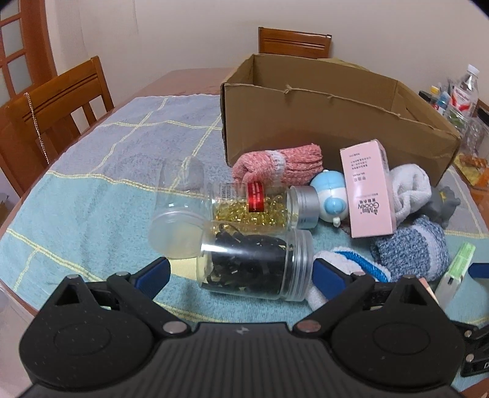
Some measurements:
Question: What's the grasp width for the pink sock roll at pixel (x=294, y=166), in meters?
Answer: 0.030

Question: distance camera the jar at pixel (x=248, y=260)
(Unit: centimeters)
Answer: 14.4

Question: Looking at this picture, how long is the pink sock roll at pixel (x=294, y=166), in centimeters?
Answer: 8.8

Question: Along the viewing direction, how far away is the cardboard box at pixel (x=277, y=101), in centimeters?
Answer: 19.8

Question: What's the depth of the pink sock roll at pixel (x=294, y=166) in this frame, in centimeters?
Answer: 19.8

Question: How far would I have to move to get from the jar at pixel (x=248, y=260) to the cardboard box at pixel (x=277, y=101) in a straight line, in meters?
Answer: 0.147

